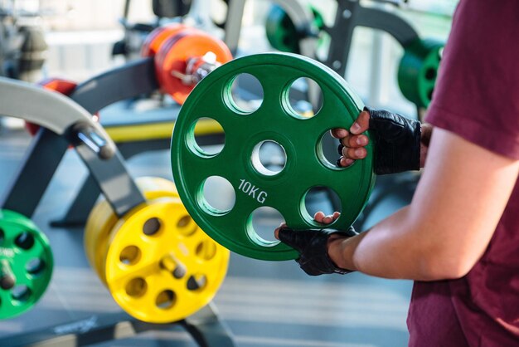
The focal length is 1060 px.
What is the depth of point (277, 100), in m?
1.817
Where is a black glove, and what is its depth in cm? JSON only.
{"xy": [313, 248], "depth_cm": 175.6}
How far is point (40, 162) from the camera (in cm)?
290.7
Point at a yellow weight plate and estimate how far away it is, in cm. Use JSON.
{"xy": [163, 262], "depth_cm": 275.6}
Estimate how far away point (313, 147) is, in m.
1.809
